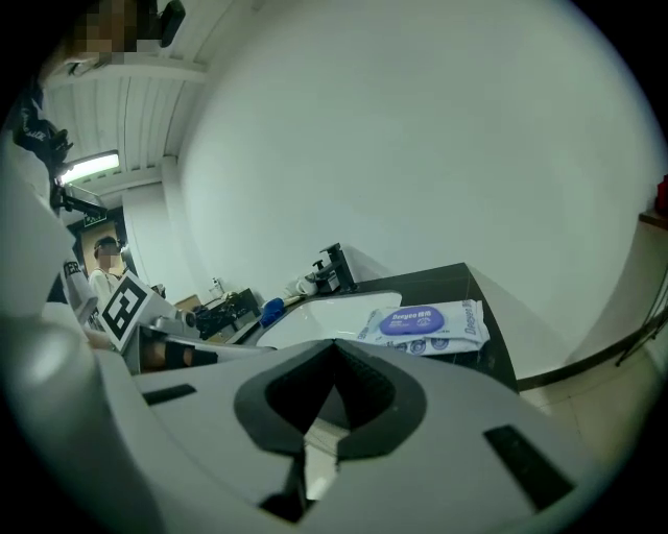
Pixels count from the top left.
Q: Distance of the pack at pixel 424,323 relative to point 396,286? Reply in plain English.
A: Just about 26.0 centimetres.
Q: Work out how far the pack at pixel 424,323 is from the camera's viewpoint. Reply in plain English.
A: It's 22.2 centimetres away.
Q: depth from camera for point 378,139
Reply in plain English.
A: About 41.4 centimetres.
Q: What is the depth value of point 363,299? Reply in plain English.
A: Roughly 52.0 centimetres from the viewpoint.
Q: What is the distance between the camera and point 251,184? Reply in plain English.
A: It's 76.1 centimetres away.
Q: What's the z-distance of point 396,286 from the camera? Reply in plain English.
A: 47.6 centimetres.
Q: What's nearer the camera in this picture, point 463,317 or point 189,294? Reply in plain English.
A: I'd say point 463,317.
